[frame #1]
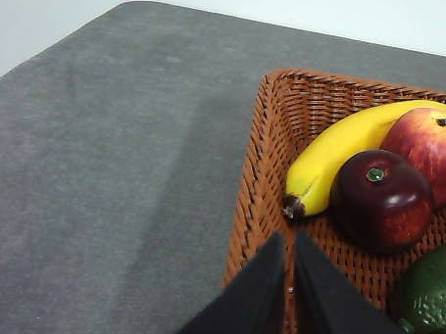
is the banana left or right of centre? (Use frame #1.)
Right.
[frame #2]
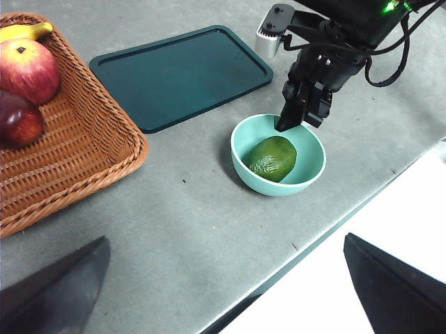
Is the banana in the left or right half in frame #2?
Left.
